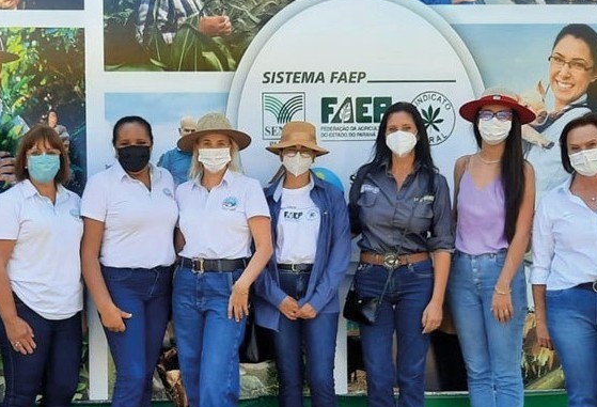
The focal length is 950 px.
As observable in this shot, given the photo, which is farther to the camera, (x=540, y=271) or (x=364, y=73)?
(x=364, y=73)

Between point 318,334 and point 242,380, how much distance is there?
0.69m

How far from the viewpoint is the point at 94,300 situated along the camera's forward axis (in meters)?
4.32

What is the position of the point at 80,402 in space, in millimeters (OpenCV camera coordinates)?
(-1137, 1037, 4924)

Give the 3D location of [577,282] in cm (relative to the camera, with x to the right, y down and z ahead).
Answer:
(120, 34, 415)

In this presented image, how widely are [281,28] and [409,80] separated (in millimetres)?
739

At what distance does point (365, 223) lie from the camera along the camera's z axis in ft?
15.0

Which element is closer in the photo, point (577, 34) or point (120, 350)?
point (120, 350)

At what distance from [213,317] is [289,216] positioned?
62 cm

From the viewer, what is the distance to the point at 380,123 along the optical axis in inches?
190

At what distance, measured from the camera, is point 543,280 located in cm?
429

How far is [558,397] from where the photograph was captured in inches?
204

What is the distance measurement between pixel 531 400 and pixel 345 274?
53.9 inches

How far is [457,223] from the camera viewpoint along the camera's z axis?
4.65 metres

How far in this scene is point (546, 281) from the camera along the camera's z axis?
4288 mm

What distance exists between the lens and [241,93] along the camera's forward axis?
5.05 m

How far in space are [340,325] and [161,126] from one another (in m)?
1.41

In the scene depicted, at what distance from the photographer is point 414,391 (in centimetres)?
459

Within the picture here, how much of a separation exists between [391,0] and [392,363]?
1.92 meters

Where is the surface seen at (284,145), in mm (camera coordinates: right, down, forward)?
(-67, -275, 4569)
